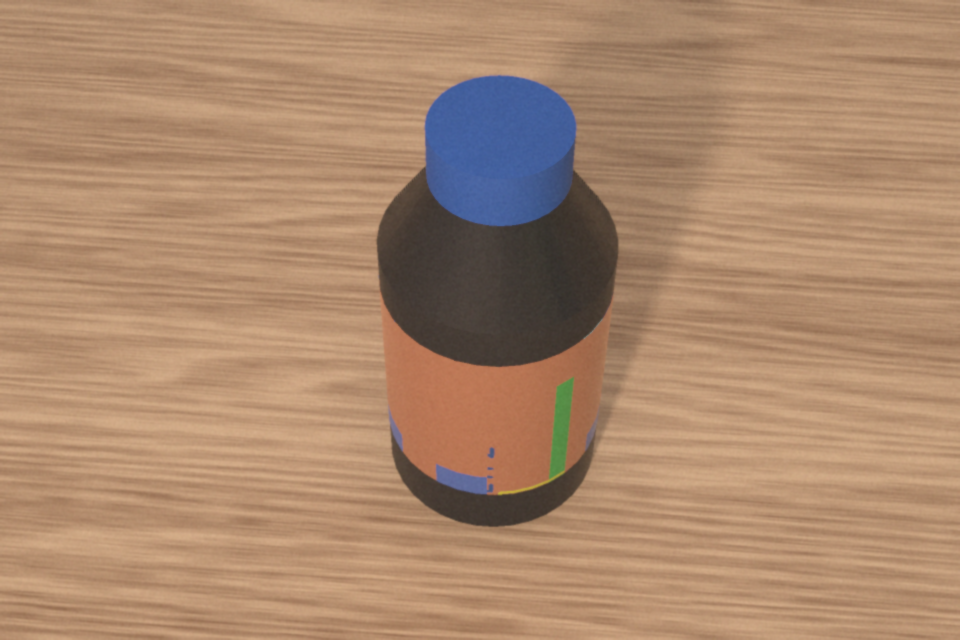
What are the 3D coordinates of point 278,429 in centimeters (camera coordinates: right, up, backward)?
(-5.2, -2.8, -35.8)

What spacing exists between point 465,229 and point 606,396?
0.104 m

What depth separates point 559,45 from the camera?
457 millimetres

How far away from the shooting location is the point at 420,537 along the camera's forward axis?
1.108ft

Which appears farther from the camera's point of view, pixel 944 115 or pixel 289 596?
pixel 944 115

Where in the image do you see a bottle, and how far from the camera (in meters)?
[496,307], 0.279 meters

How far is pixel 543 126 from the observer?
27.2cm

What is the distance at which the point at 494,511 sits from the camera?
33.4 centimetres

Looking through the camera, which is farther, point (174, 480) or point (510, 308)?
point (174, 480)

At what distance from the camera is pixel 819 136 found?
43.0 centimetres

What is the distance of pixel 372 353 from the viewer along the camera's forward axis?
1.227ft

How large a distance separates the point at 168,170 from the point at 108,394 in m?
0.084

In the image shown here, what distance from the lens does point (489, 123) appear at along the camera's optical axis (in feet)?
0.894

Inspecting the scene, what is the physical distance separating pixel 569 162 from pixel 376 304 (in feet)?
0.412

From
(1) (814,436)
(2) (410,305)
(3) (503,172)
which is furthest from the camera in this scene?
(1) (814,436)

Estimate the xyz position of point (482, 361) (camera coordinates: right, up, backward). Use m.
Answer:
(0.001, -0.009, -0.289)

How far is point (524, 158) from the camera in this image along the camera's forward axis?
0.873 feet

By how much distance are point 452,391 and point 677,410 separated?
3.40 inches
